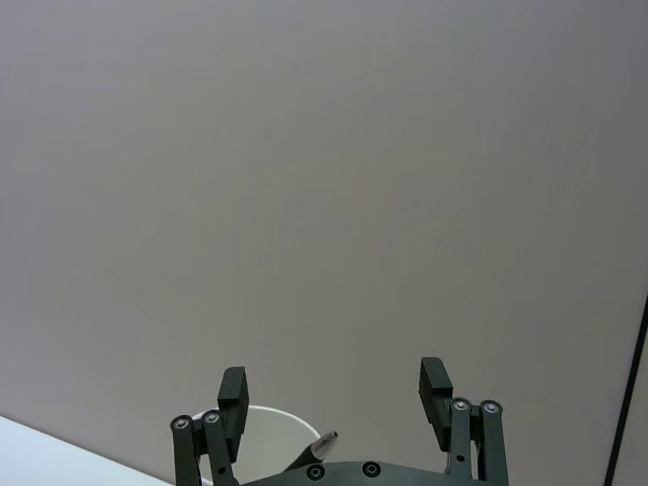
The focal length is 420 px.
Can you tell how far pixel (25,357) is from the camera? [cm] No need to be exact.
Roughly 41 cm from the viewpoint.
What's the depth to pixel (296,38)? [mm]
About 318 mm from the camera.
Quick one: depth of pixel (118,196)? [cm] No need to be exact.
It's 37 cm away.
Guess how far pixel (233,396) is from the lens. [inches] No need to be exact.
About 6 in from the camera.
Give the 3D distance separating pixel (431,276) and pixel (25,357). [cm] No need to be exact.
Best guess: 40 cm.
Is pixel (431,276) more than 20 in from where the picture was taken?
nope
